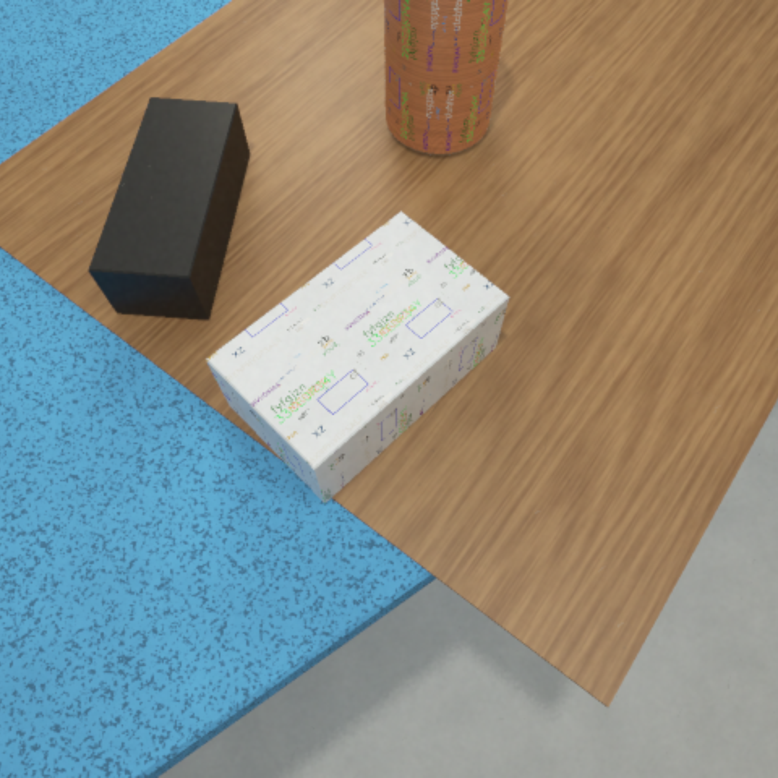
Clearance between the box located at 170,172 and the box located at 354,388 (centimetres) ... 5 centimeters
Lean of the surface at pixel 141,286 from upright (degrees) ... 0°
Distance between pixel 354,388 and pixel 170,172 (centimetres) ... 17 centimeters
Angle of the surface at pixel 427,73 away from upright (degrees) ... 0°
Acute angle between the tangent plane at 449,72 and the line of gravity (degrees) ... 0°
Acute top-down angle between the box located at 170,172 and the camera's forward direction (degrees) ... 6°
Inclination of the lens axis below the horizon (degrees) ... 63°
